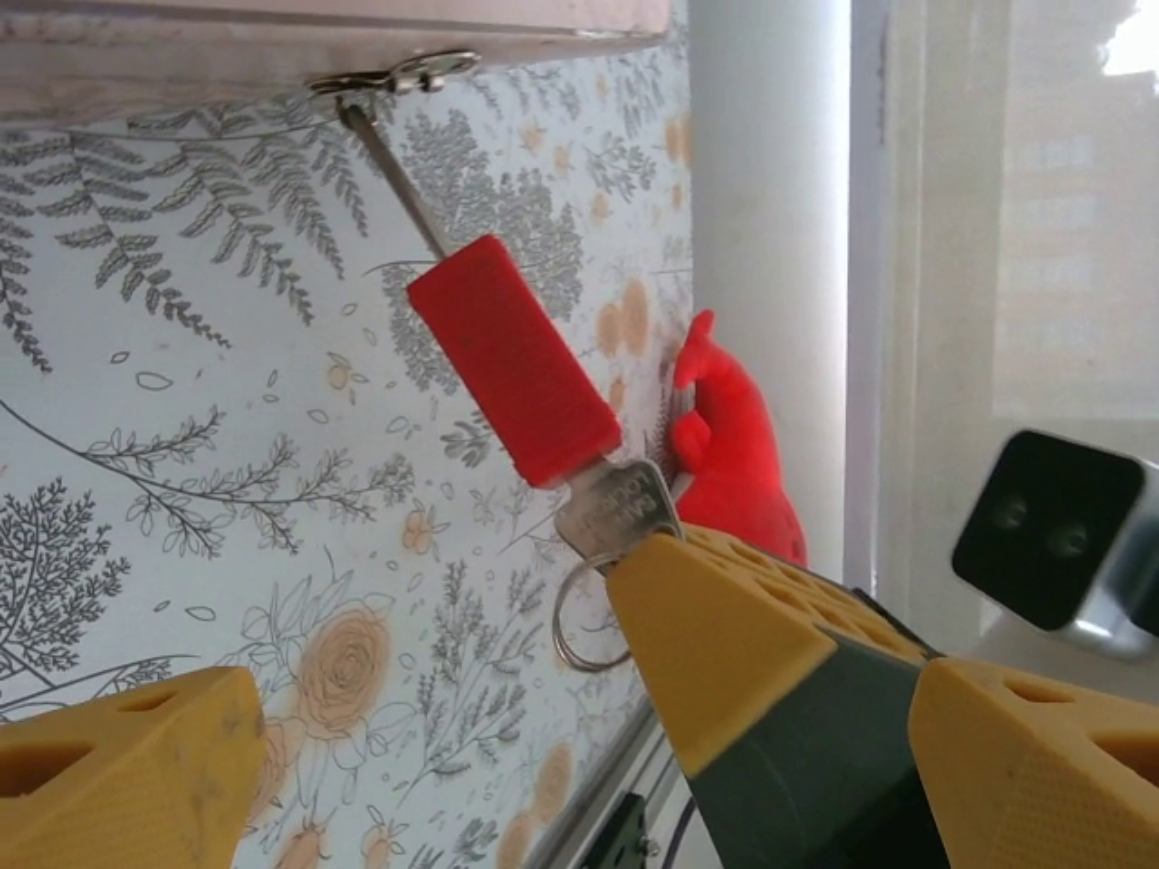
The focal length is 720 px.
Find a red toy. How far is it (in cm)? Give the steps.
Pixel: (727, 439)
Opposite edges: (678, 459), (774, 433)
Size in pixels = √((774 - 678)² + (459 - 433)²) = 99 px
Real size ≈ 7.0 cm
Depth = focal length · real size / size in pixels = 720 · 7.0 / 99 = 50.9 cm
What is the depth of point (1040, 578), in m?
0.156
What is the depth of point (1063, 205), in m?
0.528
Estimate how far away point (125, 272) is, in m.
0.159
